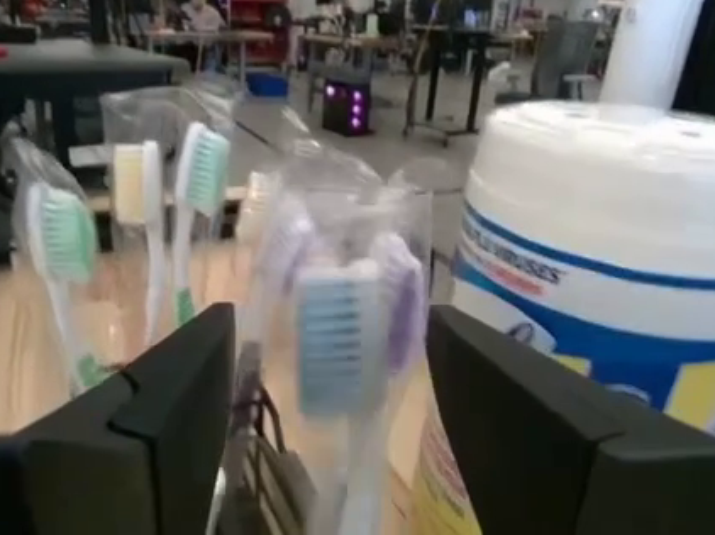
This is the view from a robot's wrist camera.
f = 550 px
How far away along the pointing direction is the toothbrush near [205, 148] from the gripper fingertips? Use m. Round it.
0.10m

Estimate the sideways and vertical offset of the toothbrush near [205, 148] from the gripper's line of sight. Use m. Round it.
left by 0.04m and up by 0.02m

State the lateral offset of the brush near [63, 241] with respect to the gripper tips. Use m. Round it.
left by 0.07m

